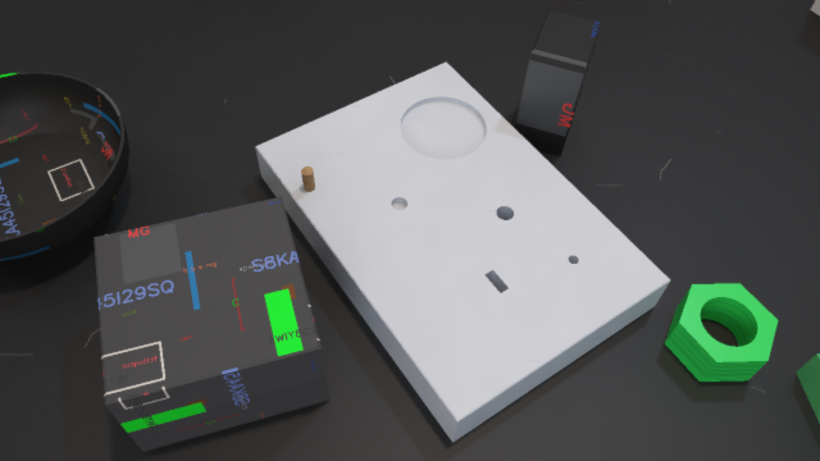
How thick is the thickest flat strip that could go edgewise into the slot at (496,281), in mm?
4
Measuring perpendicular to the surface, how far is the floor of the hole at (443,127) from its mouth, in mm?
3
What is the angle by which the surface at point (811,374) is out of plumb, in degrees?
0
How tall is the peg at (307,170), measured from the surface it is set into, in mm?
10
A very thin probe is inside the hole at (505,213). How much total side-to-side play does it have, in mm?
7
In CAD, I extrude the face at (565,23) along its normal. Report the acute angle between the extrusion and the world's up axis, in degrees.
0
